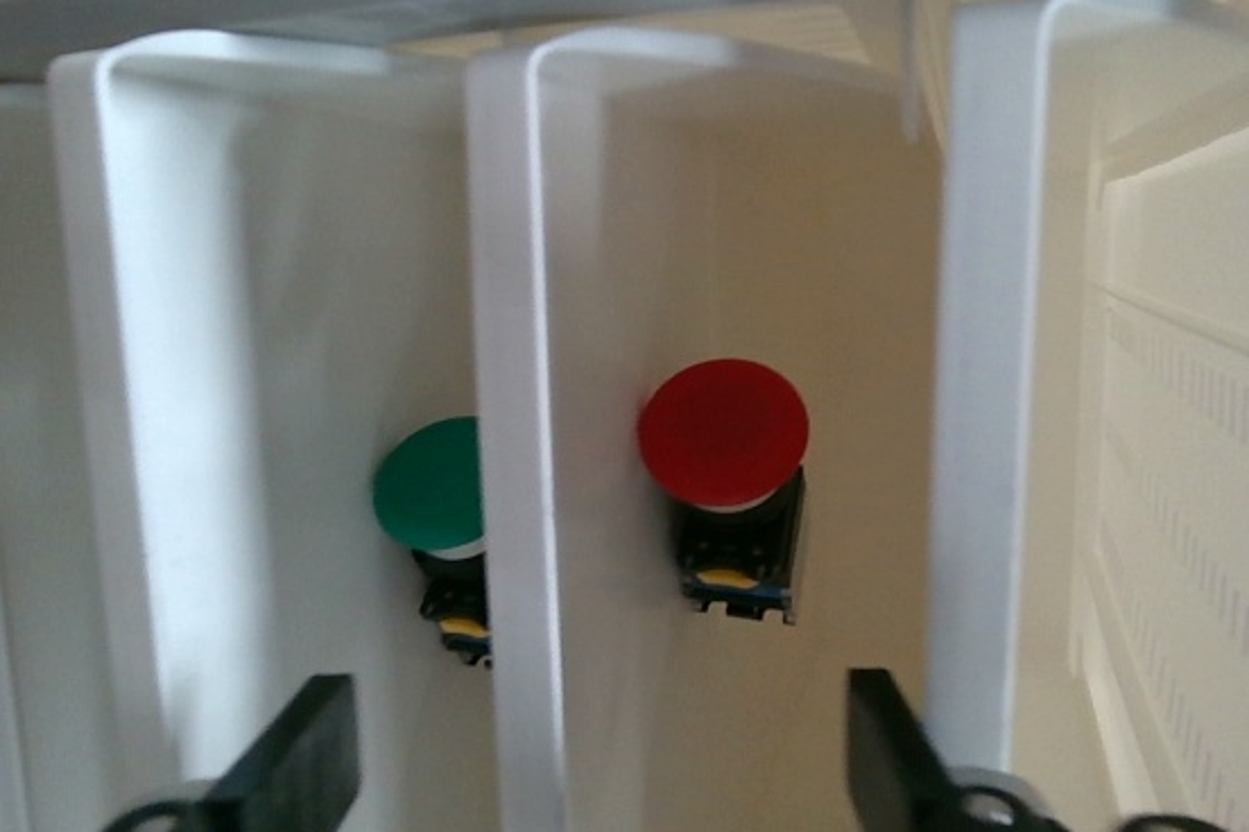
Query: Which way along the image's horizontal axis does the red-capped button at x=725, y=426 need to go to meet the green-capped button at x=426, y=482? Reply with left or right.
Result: Left.
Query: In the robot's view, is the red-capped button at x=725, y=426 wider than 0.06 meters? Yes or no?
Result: No.
